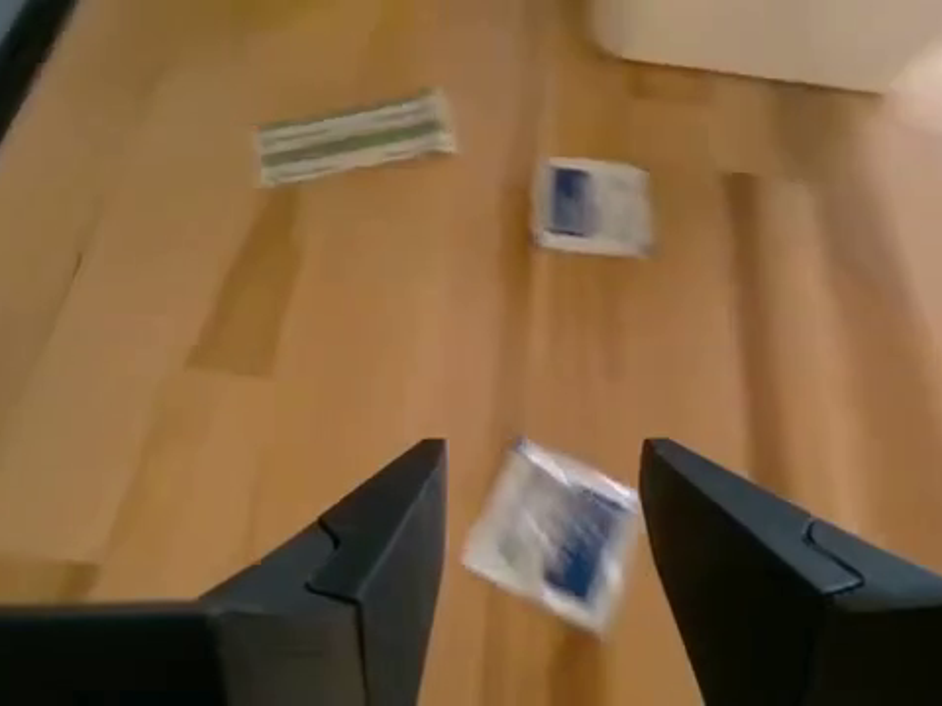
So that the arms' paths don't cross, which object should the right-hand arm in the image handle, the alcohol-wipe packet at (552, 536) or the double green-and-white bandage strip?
the alcohol-wipe packet

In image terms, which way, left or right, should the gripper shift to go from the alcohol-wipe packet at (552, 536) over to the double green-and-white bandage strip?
left

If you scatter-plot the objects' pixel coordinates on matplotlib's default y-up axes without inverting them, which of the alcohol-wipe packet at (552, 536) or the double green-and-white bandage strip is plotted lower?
the double green-and-white bandage strip

